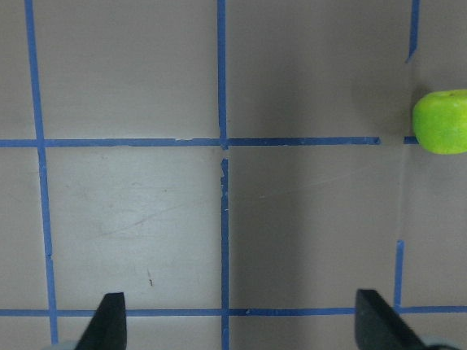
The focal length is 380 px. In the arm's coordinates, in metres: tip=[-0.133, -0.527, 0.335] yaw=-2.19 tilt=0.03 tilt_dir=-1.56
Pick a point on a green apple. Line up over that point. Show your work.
Green apple: at (440, 112)
Spot straight below the gripper: (214, 181)
Error right in the image ≈ 0.257 m
Error up in the image ≈ 0.084 m
Image right, in the arm's axes = (cos(yaw), sin(yaw)) = (cos(-2.19), sin(-2.19)) = (-0.580, -0.814)
Image up, in the arm's axes = (-sin(yaw), cos(yaw)) = (0.814, -0.580)
Move = error right × image right + error up × image up = 0.257 × (-0.580, -0.814) + 0.084 × (0.814, -0.580) = (-0.081, -0.258) m
Goal = tip + move = (-0.133, -0.527) + (-0.081, -0.258) = (-0.214, -0.785) m
Length of the move = √((-0.081)² + (-0.258)²) = 0.270 m
Lined up before moving (within 0.02 m)? 0.270 ≥ 0.02, so no
